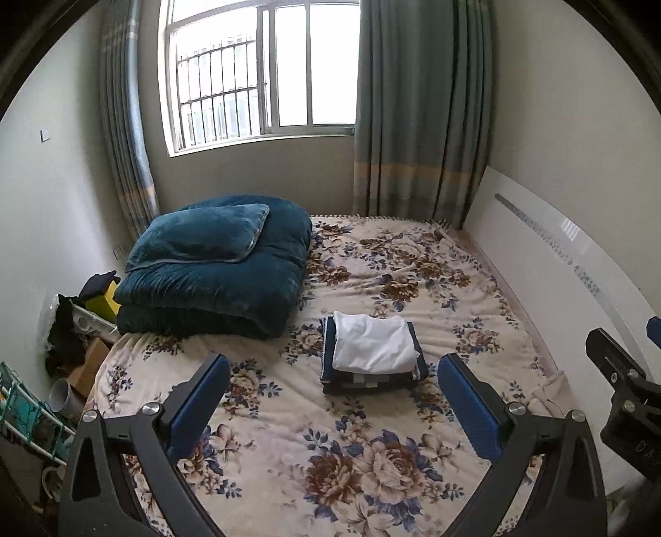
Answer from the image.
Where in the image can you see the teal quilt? x=215, y=281
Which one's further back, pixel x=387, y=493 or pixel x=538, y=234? pixel x=538, y=234
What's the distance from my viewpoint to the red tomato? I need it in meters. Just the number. Not in view.
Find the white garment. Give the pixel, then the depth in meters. x=374, y=345, 0.733 metres
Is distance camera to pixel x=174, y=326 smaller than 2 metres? Yes.
